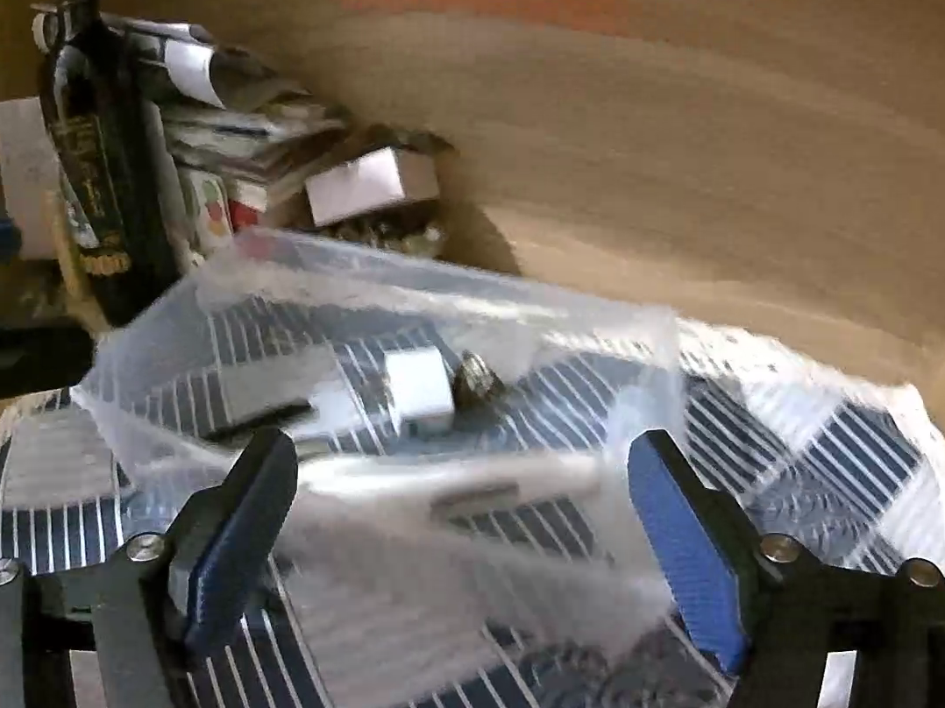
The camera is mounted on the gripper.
<question>depth of the white plug</question>
<answer>about 27 centimetres</answer>
<question>For a 5 centimetres opening, is the white plug narrow enough? Write 1 for yes and 0 for no.</question>
<answer>1</answer>
<question>How much is the distance from the white plug at (420,391) to the dark bottle at (94,161)?</question>
<answer>about 25 centimetres</answer>
